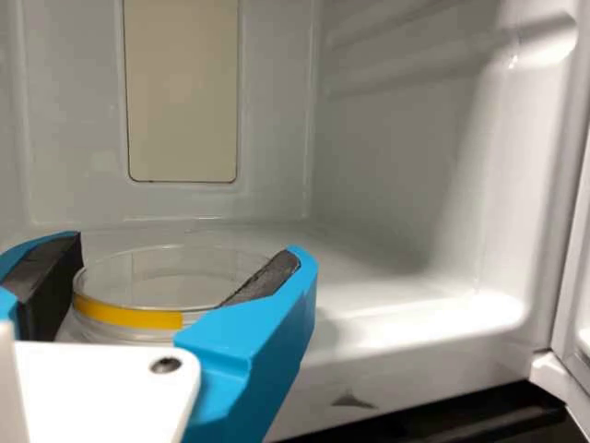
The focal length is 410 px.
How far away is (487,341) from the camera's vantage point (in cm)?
15.3

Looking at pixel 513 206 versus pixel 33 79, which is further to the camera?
pixel 33 79

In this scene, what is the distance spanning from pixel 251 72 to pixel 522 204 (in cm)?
21.5

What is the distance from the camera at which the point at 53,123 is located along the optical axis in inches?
10.40

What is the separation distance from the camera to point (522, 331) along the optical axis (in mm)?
158

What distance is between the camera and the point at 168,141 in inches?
11.53

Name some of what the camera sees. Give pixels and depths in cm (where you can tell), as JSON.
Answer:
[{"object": "beige panel", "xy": [182, 91], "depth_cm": 29.1}, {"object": "yellow band", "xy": [128, 316]}, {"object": "petri dish", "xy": [184, 277]}]

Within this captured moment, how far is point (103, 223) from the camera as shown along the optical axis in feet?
0.94

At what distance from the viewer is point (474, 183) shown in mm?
187

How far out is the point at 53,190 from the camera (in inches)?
10.72

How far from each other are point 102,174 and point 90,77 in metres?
0.06

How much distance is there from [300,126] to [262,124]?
0.03 metres

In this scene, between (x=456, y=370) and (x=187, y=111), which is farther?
(x=187, y=111)

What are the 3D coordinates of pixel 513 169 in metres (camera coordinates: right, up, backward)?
(0.088, 0.021, -0.168)

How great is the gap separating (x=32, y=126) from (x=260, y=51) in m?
0.16

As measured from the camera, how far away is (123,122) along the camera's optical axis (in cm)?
27.9

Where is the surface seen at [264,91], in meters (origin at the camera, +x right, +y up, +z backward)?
(-0.023, 0.097, -0.314)
